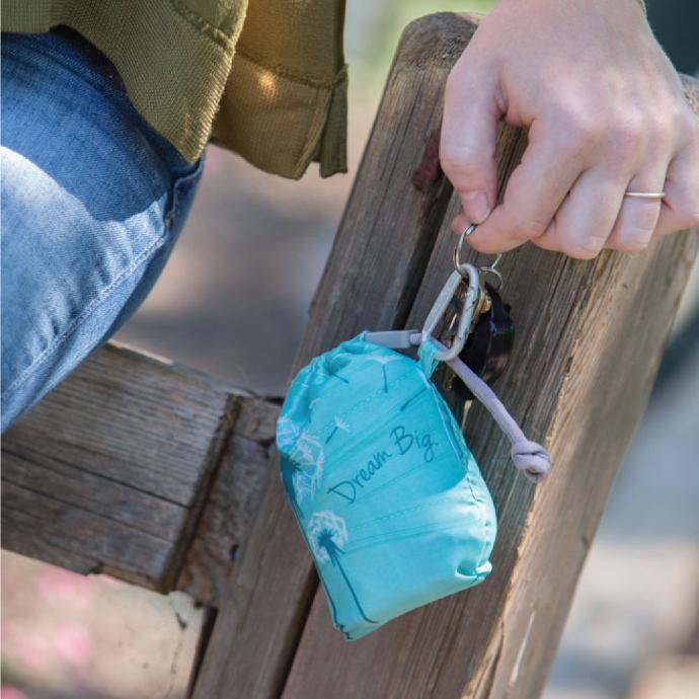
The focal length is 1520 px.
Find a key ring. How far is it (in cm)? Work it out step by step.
Position in the image: (485, 268)
Endpoints: (459, 236), (501, 288)
Size in pixels = sqrt((501 - 459)**2 + (288 - 236)**2) = 67 px
True size ~ 2.8 cm
Depth = focal length * true size / size in pixels = 1520 * 2.8 / 67 = 63.5 cm
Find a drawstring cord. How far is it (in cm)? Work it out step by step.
Position in the image: (505, 420)
Endpoints: (420, 332), (547, 475)
Size in pixels = sqrt((547 - 420)**2 + (475 - 332)**2) = 191 px
True size ~ 7.9 cm
Depth = focal length * true size / size in pixels = 1520 * 7.9 / 191 = 62.9 cm
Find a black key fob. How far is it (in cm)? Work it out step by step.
Position in the image: (487, 344)
Endpoints: (467, 399), (501, 300)
Size in pixels = sqrt((501 - 467)**2 + (399 - 300)**2) = 105 px
True size ~ 4.5 cm
Depth = focal length * true size / size in pixels = 1520 * 4.5 / 105 = 65.1 cm
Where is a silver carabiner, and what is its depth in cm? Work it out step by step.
Position in the image: (465, 312)
Endpoints: (440, 360), (469, 263)
Size in pixels = sqrt((469 - 440)**2 + (360 - 263)**2) = 101 px
True size ~ 4.3 cm
Depth = focal length * true size / size in pixels = 1520 * 4.3 / 101 = 64.7 cm
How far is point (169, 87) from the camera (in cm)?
67.5
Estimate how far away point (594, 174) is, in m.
0.600
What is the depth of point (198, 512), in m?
0.766
